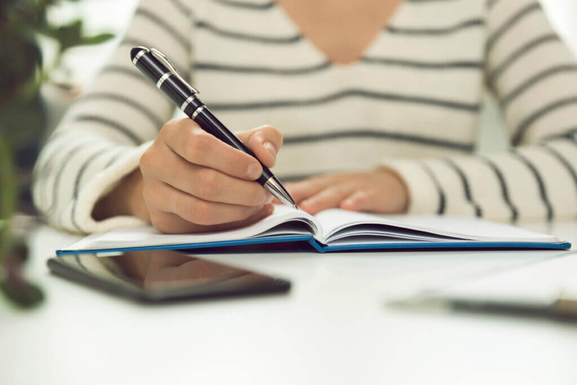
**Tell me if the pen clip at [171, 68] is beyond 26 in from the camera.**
no

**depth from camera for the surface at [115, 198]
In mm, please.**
459 mm

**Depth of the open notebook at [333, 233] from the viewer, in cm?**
37.4 cm

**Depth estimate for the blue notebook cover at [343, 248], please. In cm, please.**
36.9 cm

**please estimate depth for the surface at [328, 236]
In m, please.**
0.371 m

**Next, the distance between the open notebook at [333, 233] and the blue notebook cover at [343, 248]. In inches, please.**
0.4 in

